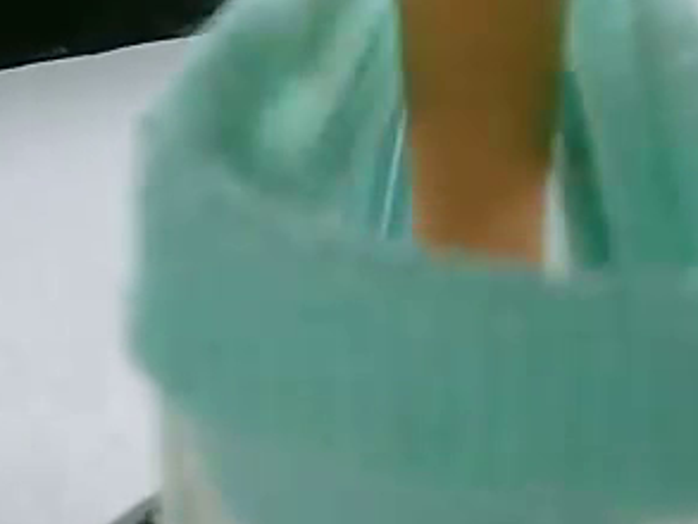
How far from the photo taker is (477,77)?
7.4 centimetres

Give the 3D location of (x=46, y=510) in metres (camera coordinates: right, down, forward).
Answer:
(-0.080, 0.066, 0.286)

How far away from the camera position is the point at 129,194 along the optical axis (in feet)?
1.272

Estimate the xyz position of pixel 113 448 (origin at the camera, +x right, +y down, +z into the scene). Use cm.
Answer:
(-6.6, 5.2, 30.0)

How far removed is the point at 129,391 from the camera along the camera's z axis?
316 millimetres

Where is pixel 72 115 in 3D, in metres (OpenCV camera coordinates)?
(-0.109, -0.058, 0.422)

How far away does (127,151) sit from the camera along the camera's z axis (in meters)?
0.405

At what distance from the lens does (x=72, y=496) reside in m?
0.289

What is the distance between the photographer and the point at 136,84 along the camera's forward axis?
0.440 m

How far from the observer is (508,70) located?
0.074m

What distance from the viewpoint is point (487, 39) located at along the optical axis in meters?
0.072

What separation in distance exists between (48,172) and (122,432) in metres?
0.130

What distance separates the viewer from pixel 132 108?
1.400 ft
